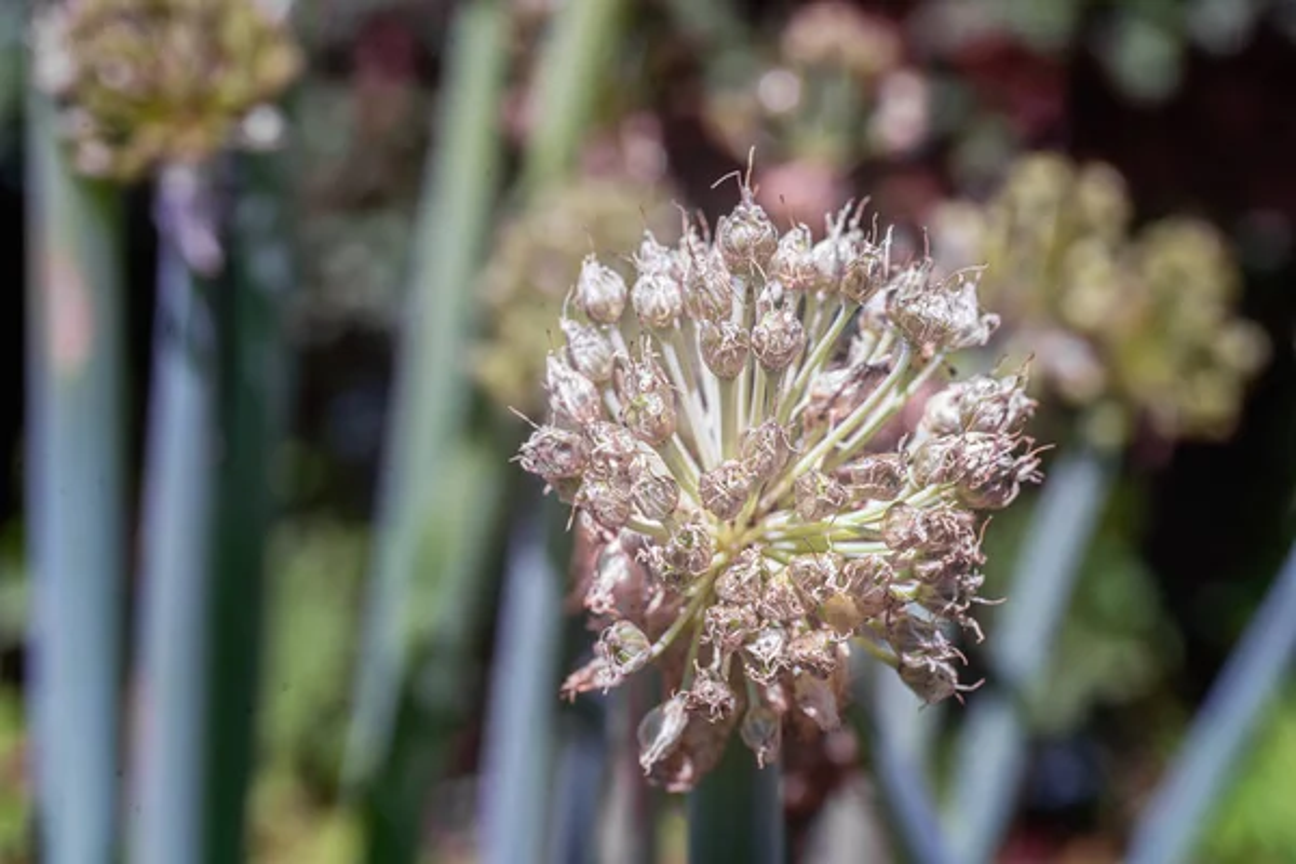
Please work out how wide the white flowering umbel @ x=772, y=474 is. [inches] 1.8
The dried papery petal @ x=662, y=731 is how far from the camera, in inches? 7.8
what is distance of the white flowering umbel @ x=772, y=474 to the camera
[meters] 0.201
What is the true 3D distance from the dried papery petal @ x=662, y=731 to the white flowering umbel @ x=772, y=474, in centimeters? 2.6
